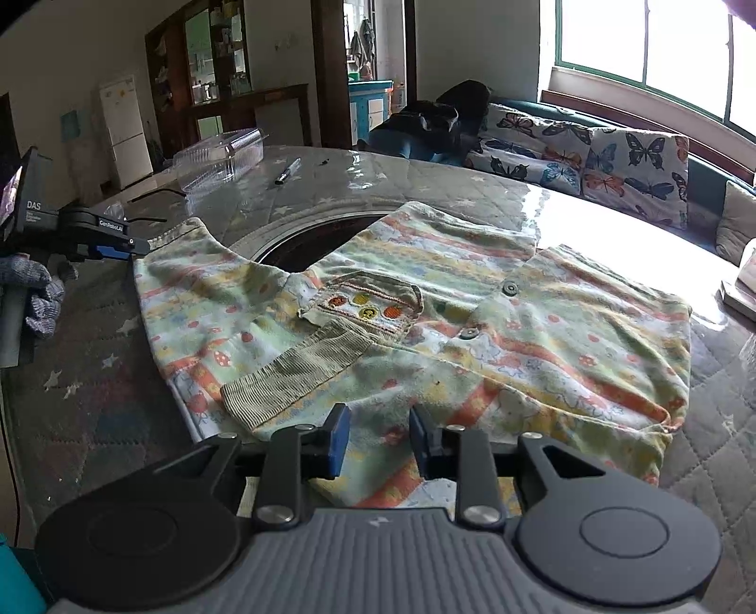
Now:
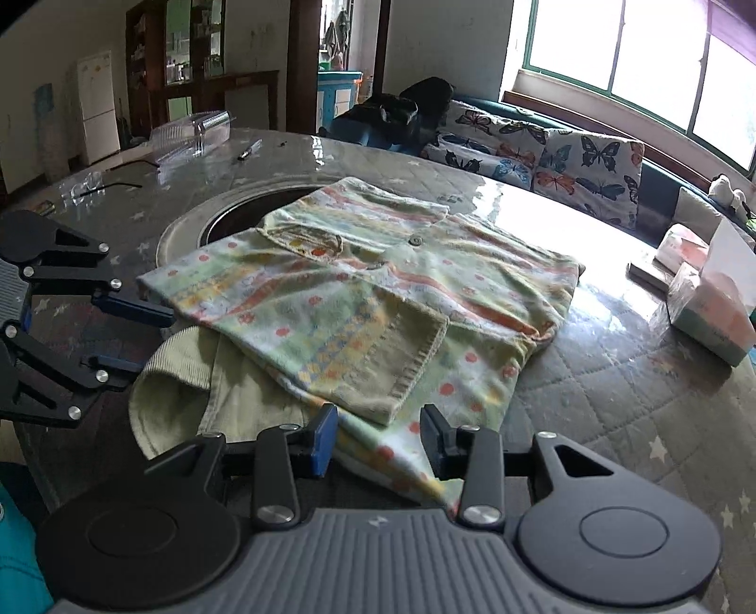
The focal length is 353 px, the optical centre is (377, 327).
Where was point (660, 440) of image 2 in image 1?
out of view
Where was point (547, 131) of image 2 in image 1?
[591, 130]
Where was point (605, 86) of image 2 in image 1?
[639, 78]
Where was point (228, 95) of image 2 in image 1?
[258, 112]
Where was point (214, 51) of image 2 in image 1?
[239, 68]
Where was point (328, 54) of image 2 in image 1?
[355, 64]
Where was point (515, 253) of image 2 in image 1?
[620, 297]
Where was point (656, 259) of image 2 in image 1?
[739, 280]
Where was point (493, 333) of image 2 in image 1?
[628, 428]
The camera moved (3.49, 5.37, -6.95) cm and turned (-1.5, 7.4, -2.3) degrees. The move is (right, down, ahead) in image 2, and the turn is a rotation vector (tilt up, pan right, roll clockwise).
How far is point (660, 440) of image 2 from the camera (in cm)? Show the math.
Same point in image 1: out of view, so can't triangulate
Estimated depth ≈ 19.5 cm
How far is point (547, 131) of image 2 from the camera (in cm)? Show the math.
Same point in image 1: (591, 130)
Lens distortion: too large to triangulate
Estimated depth ≈ 147.0 cm
